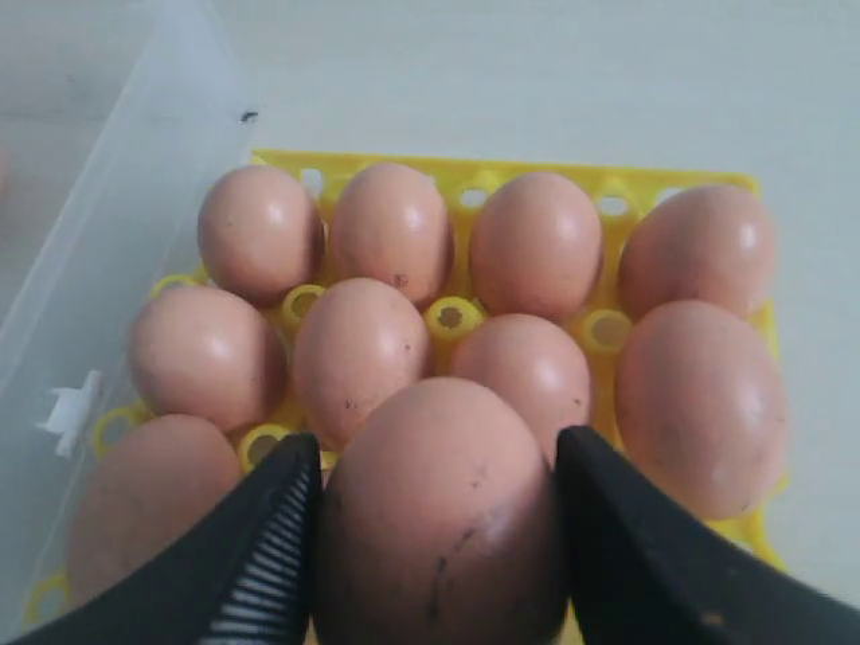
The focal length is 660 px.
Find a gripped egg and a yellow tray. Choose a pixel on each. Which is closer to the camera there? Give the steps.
Gripped egg: at (438, 539), depth: about 8.9 cm
Yellow tray: at (630, 179), depth: about 24.0 cm
Comparison: 8.9 < 24.0
Closer: gripped egg
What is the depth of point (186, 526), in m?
0.160
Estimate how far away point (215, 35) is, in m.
0.297
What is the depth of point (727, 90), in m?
0.300
